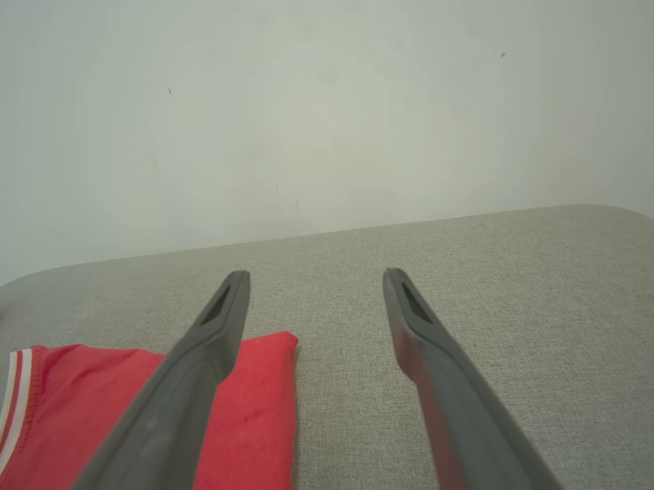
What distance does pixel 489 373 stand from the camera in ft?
0.74

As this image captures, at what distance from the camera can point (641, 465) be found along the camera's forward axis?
16.1 centimetres

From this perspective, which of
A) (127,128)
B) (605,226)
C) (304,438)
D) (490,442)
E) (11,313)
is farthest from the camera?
(127,128)

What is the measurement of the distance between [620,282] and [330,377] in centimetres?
27.3

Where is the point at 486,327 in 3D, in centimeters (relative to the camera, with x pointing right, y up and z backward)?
(12.9, -6.7, -26.4)

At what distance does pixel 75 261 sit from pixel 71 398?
71.5 cm

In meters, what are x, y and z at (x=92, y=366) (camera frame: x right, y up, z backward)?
(-0.186, -0.096, -0.255)

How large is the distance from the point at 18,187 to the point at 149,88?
421mm

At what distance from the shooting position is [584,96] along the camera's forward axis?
0.55 metres

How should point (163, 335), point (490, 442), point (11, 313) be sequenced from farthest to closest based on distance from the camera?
1. point (11, 313)
2. point (163, 335)
3. point (490, 442)

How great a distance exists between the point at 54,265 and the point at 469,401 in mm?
1034

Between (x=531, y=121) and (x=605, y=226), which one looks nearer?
(x=605, y=226)

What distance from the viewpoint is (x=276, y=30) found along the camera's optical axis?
0.57 m

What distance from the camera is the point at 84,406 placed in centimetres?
22.8

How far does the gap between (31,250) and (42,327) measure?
0.59 m

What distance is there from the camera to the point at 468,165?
614 millimetres

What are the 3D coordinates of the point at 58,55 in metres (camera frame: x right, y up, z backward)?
(-0.496, 0.351, -0.622)

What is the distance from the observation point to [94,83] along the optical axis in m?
0.64

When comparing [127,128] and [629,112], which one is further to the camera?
[127,128]

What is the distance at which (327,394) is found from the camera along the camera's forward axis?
9.15 inches

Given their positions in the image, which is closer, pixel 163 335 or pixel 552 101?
pixel 163 335

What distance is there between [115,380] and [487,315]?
11.78 inches

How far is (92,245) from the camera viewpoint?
30.80 inches
